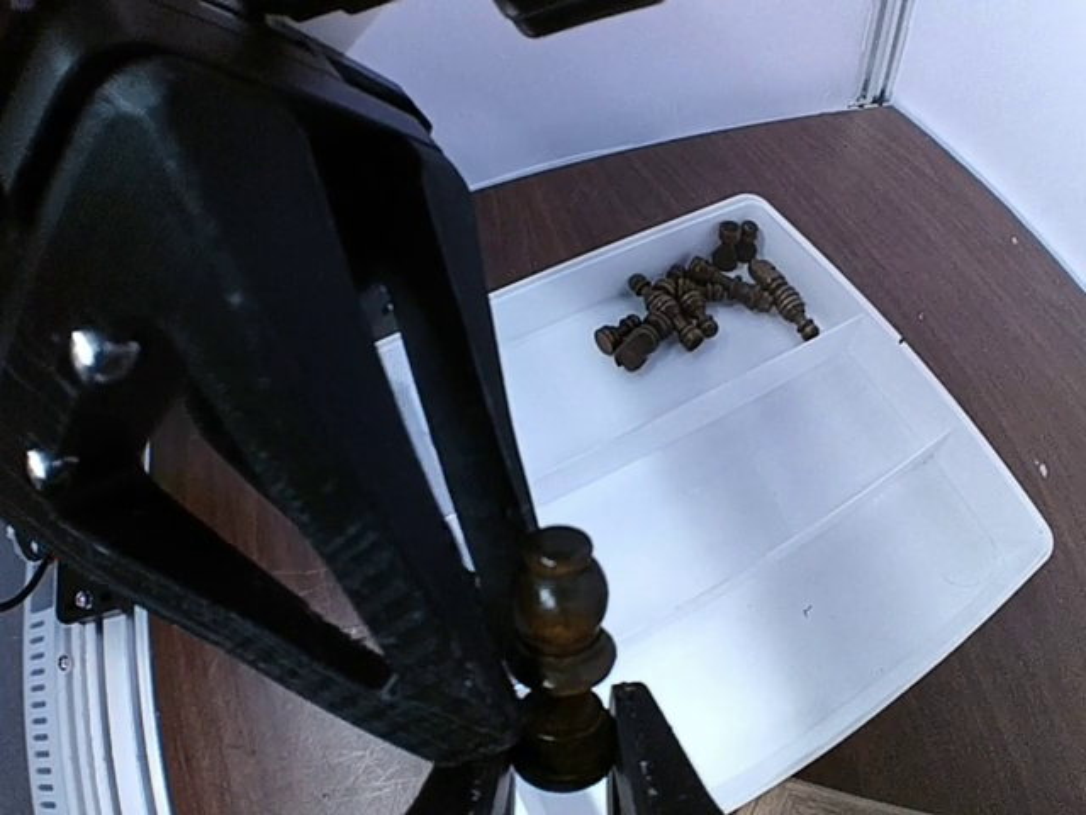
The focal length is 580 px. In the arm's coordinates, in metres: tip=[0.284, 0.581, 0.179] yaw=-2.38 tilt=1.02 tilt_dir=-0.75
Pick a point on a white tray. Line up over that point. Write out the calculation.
White tray: pixel (805, 522)
Spot straight below the gripper: (560, 711)
Gap right in the picture ≈ 0.107 m
Gap up in the picture ≈ 0.091 m
Picture right, in the arm's axes = (cos(yaw), sin(yaw)) = (cos(-2.38), sin(-2.38)) = (-0.724, -0.690)
Picture up, in the arm's axes = (-sin(yaw), cos(yaw)) = (0.690, -0.724)
Move = gap right · picture right + gap up · picture up = 0.107 · (-0.724, -0.690) + 0.091 · (0.690, -0.724) = (-0.015, -0.140) m
Target = tip + move = (0.284, 0.581) + (-0.015, -0.140) = (0.269, 0.441) m
Length of the move = √((-0.015)² + (-0.140)²) = 0.141 m
Lined up already (within 0.02 m)? 0.141 ≥ 0.02, so no
